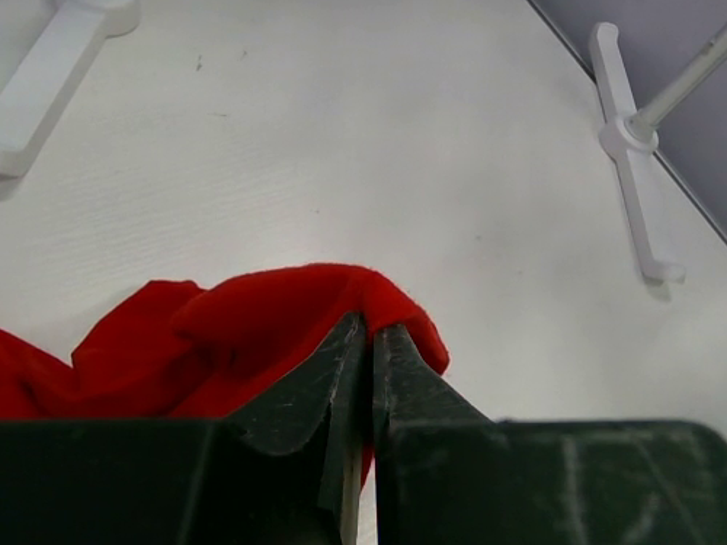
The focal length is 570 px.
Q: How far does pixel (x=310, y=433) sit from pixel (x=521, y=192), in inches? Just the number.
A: 19.2
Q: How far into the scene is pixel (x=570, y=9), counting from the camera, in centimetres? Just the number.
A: 73.0
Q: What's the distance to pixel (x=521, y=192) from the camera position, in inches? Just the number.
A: 20.6
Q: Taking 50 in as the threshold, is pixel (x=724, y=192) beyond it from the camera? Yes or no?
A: no
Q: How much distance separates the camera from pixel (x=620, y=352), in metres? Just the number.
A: 0.471
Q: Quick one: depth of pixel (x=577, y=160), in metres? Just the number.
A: 0.580
